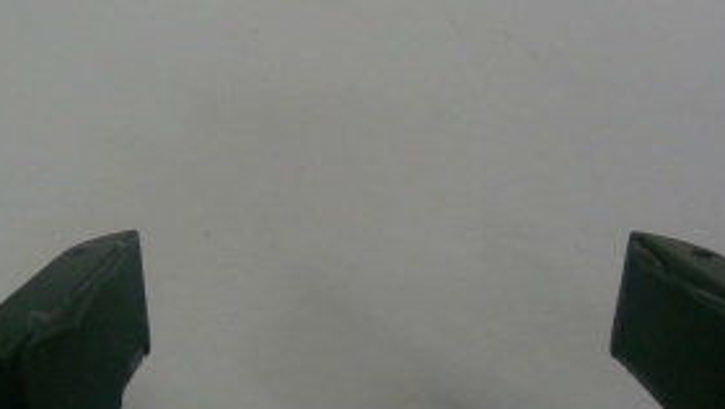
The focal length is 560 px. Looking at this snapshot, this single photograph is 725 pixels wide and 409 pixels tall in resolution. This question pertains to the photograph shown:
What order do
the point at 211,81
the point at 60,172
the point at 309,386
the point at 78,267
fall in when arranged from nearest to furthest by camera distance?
the point at 78,267 < the point at 309,386 < the point at 60,172 < the point at 211,81

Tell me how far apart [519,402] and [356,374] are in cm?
3.9

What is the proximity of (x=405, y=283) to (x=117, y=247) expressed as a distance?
0.08m

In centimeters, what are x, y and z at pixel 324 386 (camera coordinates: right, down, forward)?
(-0.9, 4.3, 13.0)

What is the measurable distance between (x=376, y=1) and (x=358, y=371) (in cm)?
13.4

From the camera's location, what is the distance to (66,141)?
15.7cm

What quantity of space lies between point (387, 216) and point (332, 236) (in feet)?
0.05

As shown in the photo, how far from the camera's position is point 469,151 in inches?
6.79

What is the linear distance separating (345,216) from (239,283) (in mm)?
34

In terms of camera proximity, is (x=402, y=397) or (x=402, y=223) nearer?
(x=402, y=397)

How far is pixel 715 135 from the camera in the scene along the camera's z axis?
189 mm

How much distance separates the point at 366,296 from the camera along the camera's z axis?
14.3cm

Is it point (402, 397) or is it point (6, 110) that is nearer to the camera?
point (402, 397)

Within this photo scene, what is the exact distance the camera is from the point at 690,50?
0.21 metres

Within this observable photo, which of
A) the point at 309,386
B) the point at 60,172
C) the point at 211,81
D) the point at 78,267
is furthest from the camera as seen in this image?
the point at 211,81

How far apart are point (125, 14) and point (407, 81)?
0.10 m

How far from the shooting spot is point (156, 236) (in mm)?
145

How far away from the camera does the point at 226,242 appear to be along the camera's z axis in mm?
147

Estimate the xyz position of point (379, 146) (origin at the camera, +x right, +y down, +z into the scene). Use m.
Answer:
(0.005, -0.017, 0.169)

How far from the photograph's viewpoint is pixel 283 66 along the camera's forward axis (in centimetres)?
18.2

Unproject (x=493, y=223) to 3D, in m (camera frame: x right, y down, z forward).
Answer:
(0.036, 0.006, 0.159)

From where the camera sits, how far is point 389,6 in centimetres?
20.5

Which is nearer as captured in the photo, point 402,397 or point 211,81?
point 402,397
